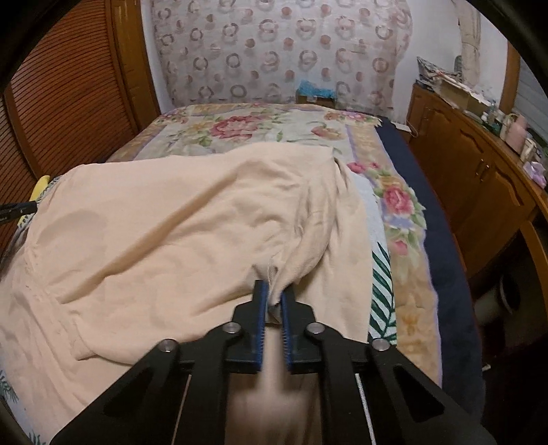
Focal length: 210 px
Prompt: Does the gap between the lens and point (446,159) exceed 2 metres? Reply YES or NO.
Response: NO

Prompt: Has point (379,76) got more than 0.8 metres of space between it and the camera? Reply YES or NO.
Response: YES

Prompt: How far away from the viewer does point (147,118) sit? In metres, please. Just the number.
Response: 1.04

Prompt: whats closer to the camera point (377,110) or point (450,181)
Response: point (450,181)

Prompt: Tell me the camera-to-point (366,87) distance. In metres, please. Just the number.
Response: 1.45

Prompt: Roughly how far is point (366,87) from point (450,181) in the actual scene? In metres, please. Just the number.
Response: 1.10

